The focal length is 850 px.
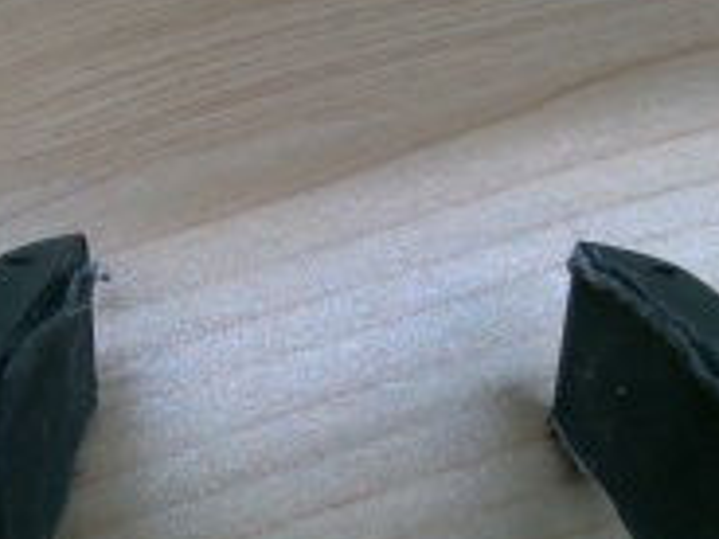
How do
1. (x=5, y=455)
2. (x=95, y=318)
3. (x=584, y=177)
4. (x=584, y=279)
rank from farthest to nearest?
(x=584, y=177)
(x=95, y=318)
(x=584, y=279)
(x=5, y=455)

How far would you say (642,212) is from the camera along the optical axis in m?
0.131

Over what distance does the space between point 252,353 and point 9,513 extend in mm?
48

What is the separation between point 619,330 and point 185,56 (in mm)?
83

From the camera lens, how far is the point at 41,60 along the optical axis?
0.431 ft

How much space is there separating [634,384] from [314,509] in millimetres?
41

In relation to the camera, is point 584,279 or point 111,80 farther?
point 111,80

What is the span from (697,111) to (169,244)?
86mm

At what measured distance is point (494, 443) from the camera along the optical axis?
0.111 m

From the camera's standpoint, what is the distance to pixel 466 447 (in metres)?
0.110

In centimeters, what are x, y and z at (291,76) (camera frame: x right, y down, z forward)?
(-1.1, -3.1, 13.6)

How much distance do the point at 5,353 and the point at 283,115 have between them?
73 millimetres

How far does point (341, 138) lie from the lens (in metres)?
0.131

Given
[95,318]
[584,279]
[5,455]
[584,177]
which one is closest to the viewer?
[5,455]

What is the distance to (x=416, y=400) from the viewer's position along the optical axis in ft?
0.367

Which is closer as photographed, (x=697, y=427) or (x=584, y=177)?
(x=697, y=427)

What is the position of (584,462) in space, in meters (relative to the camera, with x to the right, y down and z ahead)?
(0.026, 0.023, 0.105)

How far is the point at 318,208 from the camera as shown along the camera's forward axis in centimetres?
12.4

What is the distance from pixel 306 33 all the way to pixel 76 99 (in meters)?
0.040

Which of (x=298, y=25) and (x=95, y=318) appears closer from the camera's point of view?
(x=95, y=318)

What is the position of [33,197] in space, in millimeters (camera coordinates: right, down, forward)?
(-48, -11, 119)

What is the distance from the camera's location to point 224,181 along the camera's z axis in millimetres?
124

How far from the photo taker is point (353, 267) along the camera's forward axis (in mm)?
120
